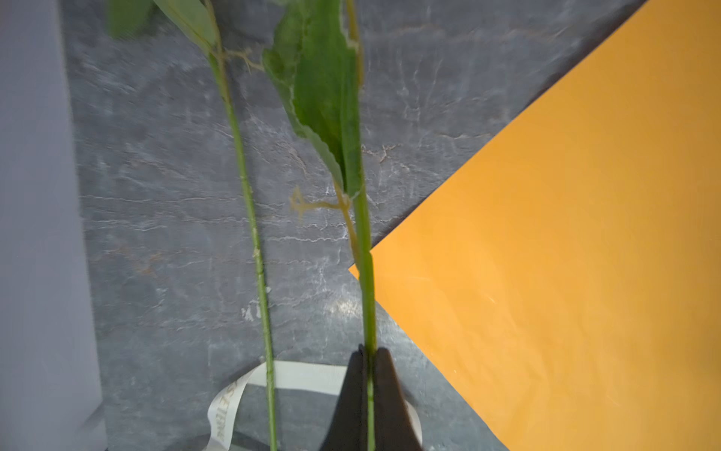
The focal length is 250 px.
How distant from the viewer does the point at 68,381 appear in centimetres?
24.7

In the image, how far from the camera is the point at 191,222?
19.6 centimetres

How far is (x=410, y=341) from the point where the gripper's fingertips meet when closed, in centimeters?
11.4

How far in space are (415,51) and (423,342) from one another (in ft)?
0.615

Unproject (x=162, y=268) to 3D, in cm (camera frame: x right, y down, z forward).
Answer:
(-16.7, 3.6, 21.0)

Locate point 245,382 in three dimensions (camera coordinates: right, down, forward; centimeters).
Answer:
(-10.1, 12.8, 21.5)

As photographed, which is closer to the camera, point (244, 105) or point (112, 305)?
point (244, 105)

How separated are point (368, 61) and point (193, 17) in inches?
4.56

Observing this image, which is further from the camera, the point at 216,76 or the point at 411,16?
the point at 216,76

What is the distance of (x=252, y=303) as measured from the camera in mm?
207

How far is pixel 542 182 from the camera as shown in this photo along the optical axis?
0.519 feet

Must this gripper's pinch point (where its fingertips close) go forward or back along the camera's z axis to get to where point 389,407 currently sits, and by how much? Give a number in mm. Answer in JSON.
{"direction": "back", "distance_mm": 26}

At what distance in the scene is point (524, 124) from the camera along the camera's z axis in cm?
15.2

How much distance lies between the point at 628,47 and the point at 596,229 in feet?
0.314

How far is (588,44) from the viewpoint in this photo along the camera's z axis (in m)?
0.139

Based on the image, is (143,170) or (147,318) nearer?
(143,170)

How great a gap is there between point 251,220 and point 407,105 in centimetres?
13.3

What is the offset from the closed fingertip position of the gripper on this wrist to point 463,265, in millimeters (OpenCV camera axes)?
(70, -23, 83)

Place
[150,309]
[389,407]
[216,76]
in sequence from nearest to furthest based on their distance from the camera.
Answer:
1. [389,407]
2. [216,76]
3. [150,309]

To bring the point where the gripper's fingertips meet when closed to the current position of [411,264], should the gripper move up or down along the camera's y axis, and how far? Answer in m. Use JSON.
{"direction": "up", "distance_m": 0.023}

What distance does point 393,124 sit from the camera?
16.1 cm

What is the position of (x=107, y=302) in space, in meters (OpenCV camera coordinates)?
(-0.230, 0.067, 0.226)

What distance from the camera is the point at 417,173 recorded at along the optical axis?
0.167 m

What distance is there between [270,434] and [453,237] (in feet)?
0.792

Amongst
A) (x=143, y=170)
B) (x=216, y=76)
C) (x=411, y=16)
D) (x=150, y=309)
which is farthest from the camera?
(x=150, y=309)

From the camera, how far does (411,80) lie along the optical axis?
15.4 cm

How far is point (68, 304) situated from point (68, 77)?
0.180m
